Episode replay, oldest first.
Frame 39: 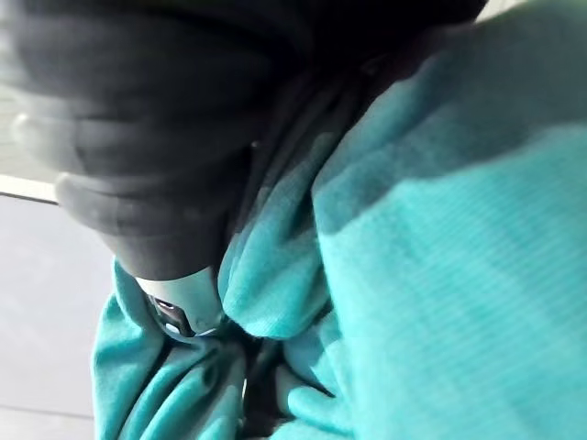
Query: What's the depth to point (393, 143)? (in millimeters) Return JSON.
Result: {"result_mm": 62}
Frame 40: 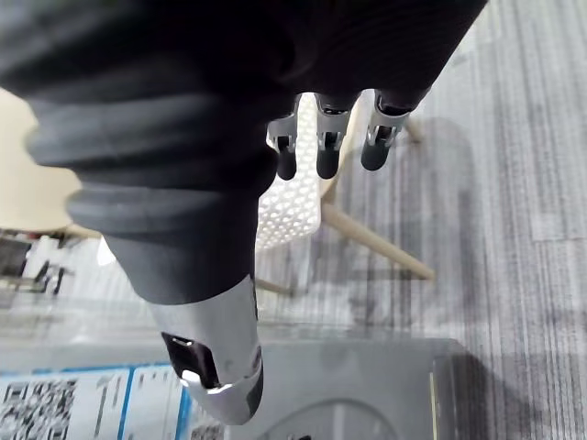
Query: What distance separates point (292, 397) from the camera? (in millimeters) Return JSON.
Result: {"result_mm": 209}
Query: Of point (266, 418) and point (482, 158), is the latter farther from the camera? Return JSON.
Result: {"result": true}
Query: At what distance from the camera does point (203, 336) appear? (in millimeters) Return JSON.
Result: {"result_mm": 71}
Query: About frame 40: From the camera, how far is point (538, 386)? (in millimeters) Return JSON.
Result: {"result_mm": 426}
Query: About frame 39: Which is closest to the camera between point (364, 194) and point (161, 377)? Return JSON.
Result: {"result": "point (364, 194)"}
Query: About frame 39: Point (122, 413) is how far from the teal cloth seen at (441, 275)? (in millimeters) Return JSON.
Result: {"result_mm": 107}
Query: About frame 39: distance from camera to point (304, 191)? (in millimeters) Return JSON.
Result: {"result_mm": 63}
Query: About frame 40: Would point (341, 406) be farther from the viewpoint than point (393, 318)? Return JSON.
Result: {"result": false}
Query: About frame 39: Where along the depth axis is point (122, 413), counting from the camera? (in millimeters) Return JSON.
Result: {"result_mm": 91}
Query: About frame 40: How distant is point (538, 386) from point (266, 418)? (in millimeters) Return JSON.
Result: {"result_mm": 489}
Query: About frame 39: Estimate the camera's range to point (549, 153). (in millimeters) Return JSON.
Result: {"result_mm": 63}
